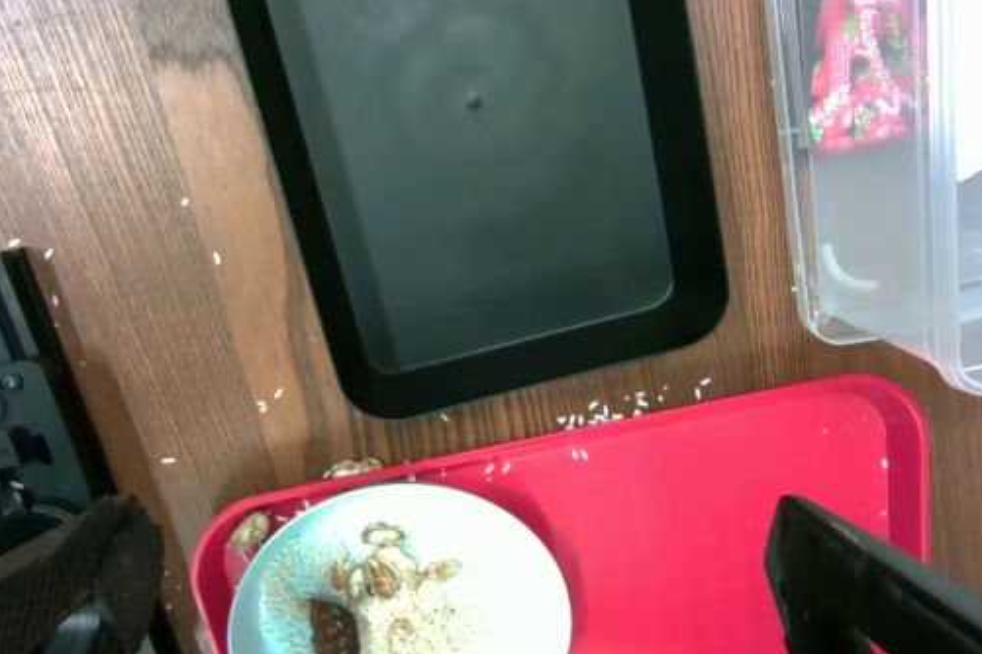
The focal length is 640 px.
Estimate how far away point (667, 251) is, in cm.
33.4
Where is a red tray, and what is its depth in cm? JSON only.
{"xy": [698, 480], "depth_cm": 36.2}
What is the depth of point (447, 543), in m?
0.350
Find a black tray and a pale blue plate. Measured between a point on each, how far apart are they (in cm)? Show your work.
Black tray: pixel (485, 147), depth ≈ 31.5 cm
Pale blue plate: pixel (494, 551), depth ≈ 35.1 cm
Difference across the image ≈ 21.4 cm
Depth difference = 35.1 - 31.5 = 3.6 cm
Straight-line distance = sqrt(difference across the image^2 + depth difference^2) = sqrt(21.4^2 + 3.6^2) = 21.7 cm
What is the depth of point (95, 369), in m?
0.323
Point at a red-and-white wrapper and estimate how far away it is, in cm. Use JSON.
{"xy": [859, 69], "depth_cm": 28.7}
